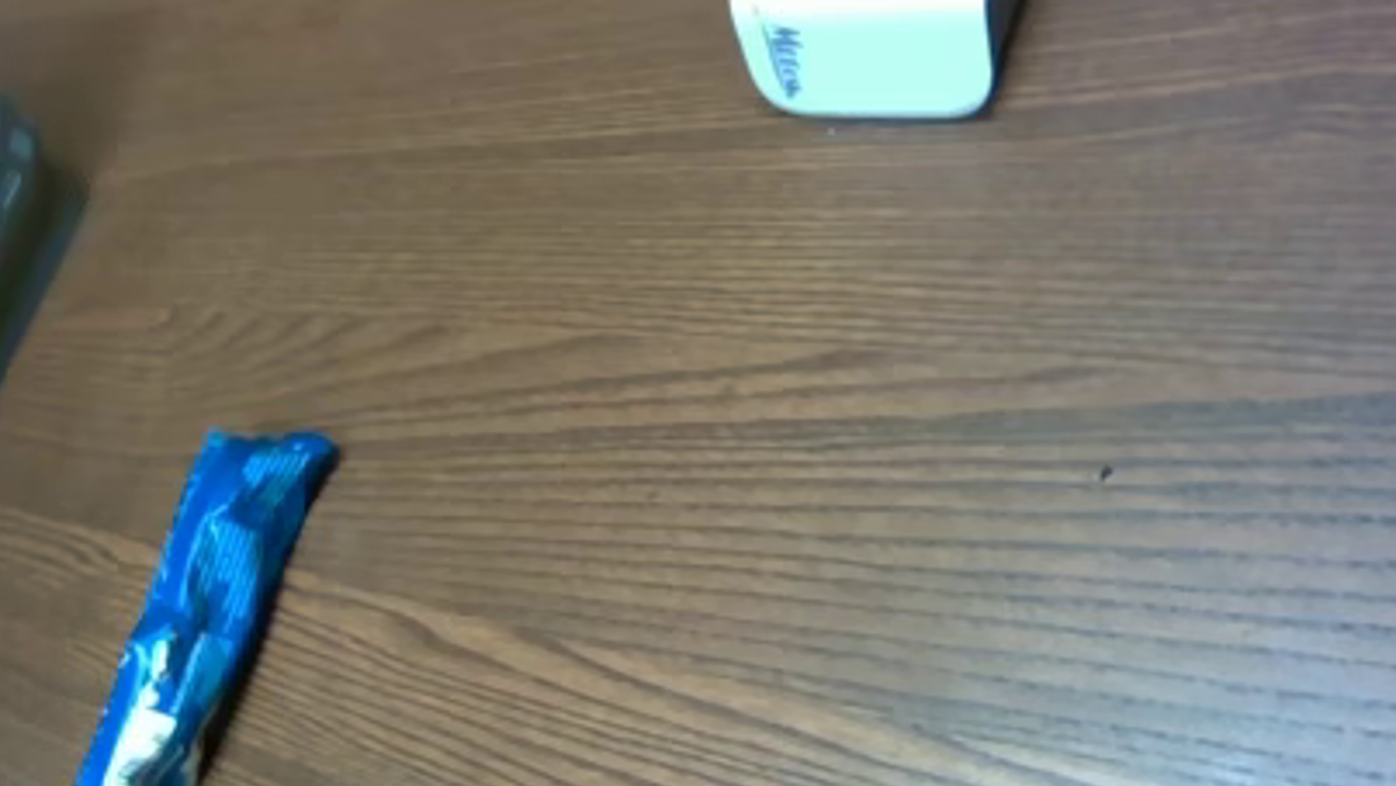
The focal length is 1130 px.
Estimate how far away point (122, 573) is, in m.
0.530
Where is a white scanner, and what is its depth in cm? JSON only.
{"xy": [874, 22], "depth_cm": 36.5}
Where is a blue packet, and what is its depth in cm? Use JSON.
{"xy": [258, 472], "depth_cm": 47.5}
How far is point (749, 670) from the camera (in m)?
0.360
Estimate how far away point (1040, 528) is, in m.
0.331
